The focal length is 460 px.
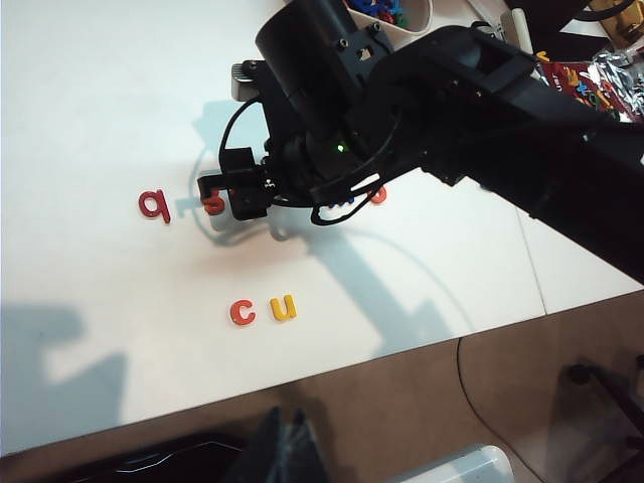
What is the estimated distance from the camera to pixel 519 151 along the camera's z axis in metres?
0.21

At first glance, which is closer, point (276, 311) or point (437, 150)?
point (437, 150)

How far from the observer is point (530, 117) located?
20.1cm

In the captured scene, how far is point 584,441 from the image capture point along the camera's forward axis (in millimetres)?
1592

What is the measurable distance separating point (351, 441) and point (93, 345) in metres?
0.98

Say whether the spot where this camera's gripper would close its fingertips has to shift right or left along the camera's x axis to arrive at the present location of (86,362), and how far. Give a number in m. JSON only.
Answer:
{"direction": "left", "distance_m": 0.188}

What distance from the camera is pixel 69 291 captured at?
37.8 cm

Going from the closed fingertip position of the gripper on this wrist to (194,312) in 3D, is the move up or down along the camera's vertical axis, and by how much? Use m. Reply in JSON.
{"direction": "down", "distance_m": 0.025}

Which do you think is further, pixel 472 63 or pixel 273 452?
pixel 472 63

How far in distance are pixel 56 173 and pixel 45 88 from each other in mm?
81

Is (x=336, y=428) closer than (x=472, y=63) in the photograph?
No

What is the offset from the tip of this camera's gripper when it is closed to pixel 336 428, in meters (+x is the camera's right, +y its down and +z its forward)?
(0.025, 0.452, 1.114)

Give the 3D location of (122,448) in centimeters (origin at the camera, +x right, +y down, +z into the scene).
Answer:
(-44.7, 44.1, 98.5)

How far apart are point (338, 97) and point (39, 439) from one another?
33.3cm

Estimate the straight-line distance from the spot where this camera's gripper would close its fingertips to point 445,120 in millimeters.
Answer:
173

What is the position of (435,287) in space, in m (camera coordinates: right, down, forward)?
(0.124, 0.053, 0.541)

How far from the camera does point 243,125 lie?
484mm

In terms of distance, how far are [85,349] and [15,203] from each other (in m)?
0.13

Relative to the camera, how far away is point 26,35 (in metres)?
0.41

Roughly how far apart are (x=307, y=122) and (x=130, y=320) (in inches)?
9.21

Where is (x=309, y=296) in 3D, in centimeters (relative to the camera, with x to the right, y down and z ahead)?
(-2.2, 5.5, 46.8)

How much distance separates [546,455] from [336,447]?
776 mm

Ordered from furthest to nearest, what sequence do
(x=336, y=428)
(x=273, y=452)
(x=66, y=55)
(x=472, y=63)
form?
(x=336, y=428) → (x=66, y=55) → (x=472, y=63) → (x=273, y=452)

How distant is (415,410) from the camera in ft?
4.35

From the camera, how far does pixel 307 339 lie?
456mm

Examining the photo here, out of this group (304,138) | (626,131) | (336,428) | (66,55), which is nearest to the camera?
(626,131)

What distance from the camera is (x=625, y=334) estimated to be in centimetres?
182.9
